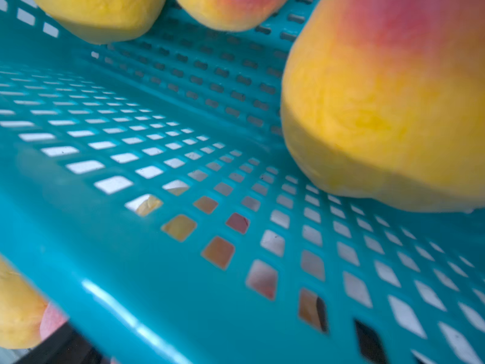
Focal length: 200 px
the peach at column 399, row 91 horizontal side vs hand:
right
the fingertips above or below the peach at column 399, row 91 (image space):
below
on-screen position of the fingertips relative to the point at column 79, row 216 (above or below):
below
